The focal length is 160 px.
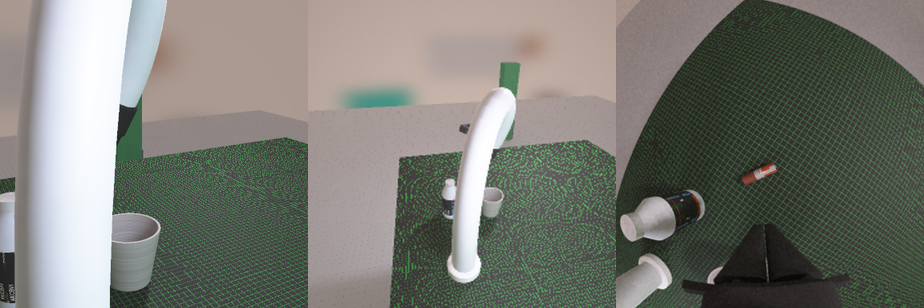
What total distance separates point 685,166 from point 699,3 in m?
2.468

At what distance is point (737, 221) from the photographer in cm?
23.9

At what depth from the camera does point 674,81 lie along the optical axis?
270 millimetres

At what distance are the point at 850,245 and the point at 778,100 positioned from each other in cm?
26.2

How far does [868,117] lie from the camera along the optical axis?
9.17 inches

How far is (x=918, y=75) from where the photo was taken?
109.7 centimetres

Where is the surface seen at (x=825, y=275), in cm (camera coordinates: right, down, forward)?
(10.0, 20.6, 21.8)

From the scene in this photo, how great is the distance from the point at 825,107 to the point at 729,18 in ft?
0.939

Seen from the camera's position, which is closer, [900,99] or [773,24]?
[900,99]

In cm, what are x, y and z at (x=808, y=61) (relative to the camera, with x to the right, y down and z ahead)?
(6.8, -15.8, 24.8)

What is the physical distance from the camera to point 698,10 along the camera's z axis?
54.63 inches

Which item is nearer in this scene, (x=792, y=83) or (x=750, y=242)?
(x=750, y=242)

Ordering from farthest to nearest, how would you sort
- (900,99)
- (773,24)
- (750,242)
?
(773,24)
(900,99)
(750,242)

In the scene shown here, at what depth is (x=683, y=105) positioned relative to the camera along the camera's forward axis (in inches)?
10.35

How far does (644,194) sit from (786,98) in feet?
1.076

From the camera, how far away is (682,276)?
0.239 metres

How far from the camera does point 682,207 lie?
18.7 centimetres

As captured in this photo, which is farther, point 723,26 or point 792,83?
point 723,26

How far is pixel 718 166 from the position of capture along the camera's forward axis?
0.814 ft

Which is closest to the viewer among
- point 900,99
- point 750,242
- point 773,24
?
point 750,242

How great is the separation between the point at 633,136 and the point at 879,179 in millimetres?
1957

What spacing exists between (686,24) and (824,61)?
2.115m

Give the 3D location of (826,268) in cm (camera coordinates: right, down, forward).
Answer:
(9.9, 19.0, 22.0)
